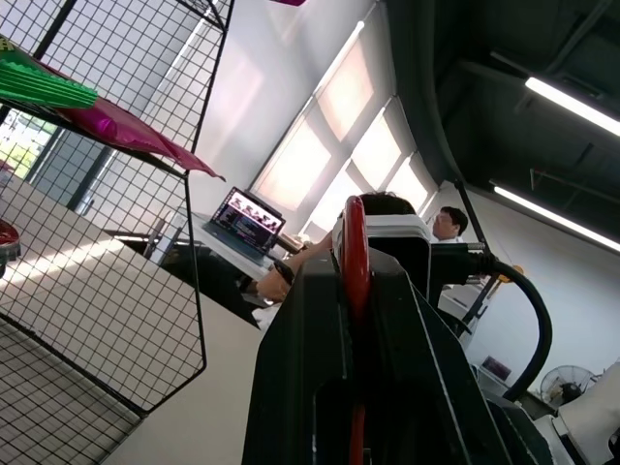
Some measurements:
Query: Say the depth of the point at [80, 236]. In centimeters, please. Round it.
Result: About 64 cm.
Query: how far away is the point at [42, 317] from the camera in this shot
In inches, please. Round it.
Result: About 15 in.
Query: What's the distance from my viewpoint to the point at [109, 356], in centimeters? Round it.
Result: About 40 cm.
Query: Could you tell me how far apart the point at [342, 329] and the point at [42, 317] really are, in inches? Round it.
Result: About 17 in.
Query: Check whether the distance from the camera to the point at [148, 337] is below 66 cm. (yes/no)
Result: Yes.
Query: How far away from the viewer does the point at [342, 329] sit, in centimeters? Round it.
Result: About 6 cm.
